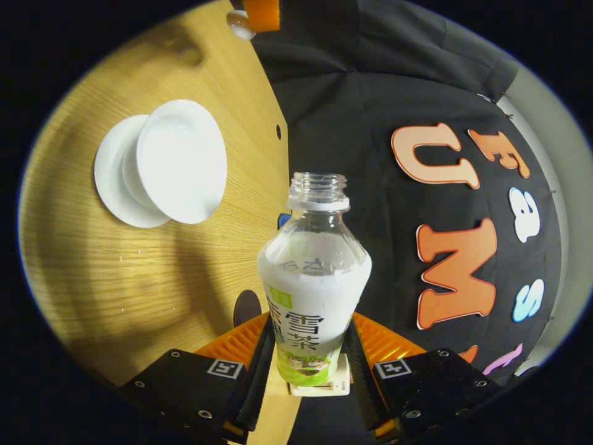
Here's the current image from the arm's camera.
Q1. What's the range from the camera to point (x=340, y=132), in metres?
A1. 0.645 metres

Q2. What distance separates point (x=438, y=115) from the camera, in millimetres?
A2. 558 millimetres

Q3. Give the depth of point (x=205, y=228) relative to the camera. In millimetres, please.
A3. 216 millimetres

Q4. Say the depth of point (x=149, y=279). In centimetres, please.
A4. 12.2 centimetres

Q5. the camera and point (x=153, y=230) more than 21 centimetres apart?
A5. no

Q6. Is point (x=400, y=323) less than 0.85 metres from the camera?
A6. yes

